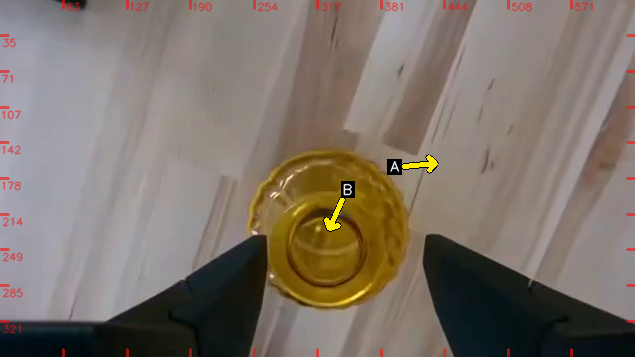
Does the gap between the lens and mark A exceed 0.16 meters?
yes
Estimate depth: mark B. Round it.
0.11 meters
